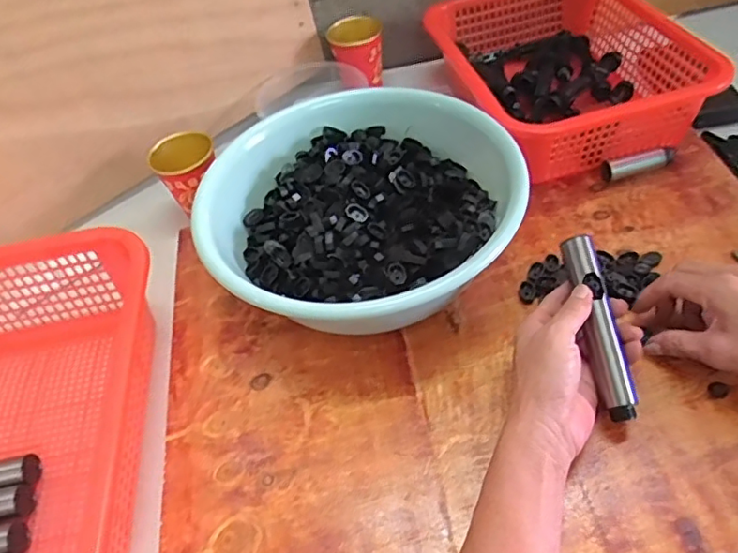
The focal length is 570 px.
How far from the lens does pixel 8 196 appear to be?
2.180ft

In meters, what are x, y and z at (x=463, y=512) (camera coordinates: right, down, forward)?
(0.073, 0.180, 0.423)

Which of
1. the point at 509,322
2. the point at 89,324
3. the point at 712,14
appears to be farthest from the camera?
the point at 712,14

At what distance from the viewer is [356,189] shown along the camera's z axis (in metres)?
0.58

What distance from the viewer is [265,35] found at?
2.468 feet

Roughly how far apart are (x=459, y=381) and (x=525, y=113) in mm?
380

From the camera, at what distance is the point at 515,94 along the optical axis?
709 millimetres

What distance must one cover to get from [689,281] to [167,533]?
455 mm

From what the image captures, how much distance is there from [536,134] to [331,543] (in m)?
0.41

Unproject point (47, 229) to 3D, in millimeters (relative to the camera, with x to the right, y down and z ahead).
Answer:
(-383, -55, 711)

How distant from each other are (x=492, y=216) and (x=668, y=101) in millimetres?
219

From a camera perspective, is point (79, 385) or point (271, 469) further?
point (79, 385)

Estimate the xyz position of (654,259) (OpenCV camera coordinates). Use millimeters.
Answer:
(276, -16, 540)

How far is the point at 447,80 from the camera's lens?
0.82 metres

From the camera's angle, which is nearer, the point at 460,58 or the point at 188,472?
the point at 188,472

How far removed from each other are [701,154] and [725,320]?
28.8 centimetres

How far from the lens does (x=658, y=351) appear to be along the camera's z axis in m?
0.47

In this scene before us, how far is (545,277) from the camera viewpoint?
0.54 meters

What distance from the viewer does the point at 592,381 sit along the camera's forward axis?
1.460 ft

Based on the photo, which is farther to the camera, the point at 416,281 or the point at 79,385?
the point at 79,385

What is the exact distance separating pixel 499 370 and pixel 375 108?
1.023ft

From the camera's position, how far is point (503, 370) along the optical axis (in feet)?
1.62

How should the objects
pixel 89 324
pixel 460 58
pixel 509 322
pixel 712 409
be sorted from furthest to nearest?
pixel 460 58
pixel 89 324
pixel 509 322
pixel 712 409
